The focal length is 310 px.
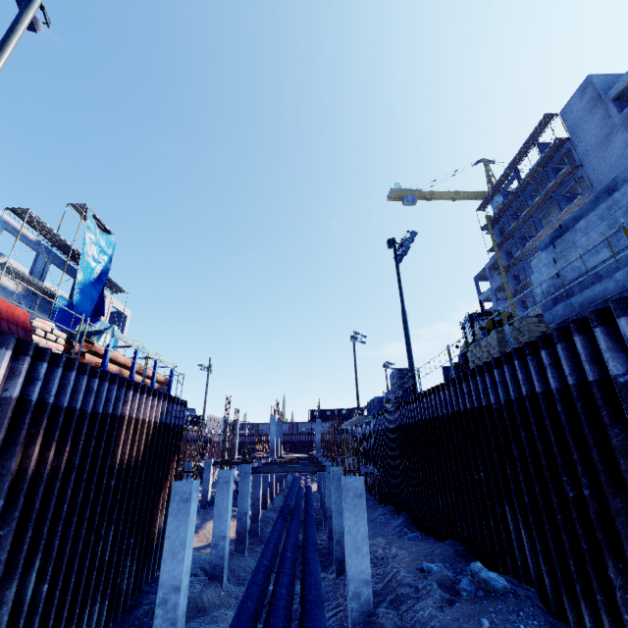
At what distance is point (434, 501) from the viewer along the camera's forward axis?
13.9m

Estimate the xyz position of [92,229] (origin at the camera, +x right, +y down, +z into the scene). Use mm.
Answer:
(-17959, -6889, 25484)

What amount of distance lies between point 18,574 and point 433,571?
1040cm

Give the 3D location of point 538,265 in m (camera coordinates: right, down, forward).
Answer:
(6.00, -1.30, 8.41)

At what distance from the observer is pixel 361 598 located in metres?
8.23

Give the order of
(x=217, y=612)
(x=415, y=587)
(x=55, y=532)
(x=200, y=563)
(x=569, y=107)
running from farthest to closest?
(x=569, y=107), (x=200, y=563), (x=217, y=612), (x=415, y=587), (x=55, y=532)

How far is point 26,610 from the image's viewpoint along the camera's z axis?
6.91m

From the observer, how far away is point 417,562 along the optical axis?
1081 centimetres

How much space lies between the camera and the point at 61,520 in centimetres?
792

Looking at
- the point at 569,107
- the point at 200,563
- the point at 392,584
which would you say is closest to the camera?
the point at 392,584

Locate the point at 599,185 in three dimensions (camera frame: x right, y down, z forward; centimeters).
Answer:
(2845, -1278, 3134)

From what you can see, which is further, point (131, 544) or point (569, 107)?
point (569, 107)

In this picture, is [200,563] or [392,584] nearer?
[392,584]

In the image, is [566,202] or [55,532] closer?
[55,532]

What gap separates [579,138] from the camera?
33531 millimetres

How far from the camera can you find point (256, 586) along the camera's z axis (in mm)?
9102

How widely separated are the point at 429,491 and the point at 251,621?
9.80 meters

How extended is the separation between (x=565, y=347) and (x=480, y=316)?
411 inches

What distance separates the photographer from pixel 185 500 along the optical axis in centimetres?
900

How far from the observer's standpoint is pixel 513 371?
8508mm

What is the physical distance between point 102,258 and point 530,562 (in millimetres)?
31890

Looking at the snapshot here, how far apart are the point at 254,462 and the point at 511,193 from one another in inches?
1781

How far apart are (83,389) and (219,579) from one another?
9.42 m
